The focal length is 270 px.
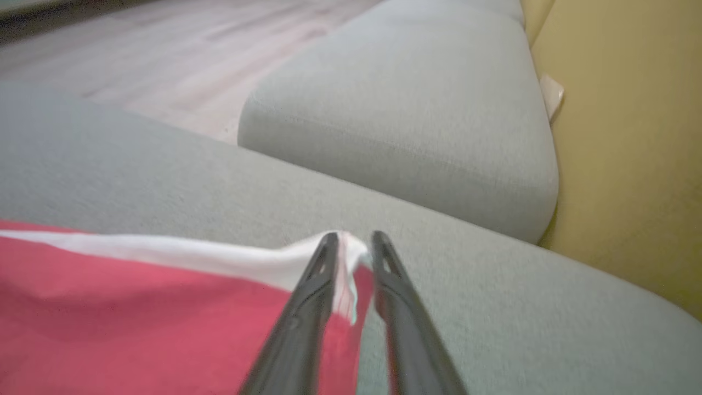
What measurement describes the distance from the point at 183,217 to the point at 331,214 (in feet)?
0.444

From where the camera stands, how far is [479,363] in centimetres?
18.1

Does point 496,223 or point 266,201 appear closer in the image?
point 266,201

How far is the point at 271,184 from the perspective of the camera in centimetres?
29.5

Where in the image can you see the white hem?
[351,258]

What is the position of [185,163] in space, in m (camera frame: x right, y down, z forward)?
(-0.187, -0.063, 0.300)

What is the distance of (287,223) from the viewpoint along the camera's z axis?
0.830 ft

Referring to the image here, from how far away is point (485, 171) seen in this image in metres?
0.367

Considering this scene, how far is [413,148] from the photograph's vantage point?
363 mm

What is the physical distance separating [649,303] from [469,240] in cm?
18.5

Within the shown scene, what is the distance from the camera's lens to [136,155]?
0.302 metres

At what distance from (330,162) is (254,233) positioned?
0.714ft

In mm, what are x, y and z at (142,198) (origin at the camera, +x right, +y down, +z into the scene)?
(-200, -20, 255)

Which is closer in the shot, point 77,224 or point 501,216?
point 77,224

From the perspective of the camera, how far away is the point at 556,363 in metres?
0.187

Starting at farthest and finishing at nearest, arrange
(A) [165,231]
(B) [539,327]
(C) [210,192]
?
1. (C) [210,192]
2. (A) [165,231]
3. (B) [539,327]

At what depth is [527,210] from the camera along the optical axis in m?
0.394

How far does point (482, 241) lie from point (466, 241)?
0.018 metres
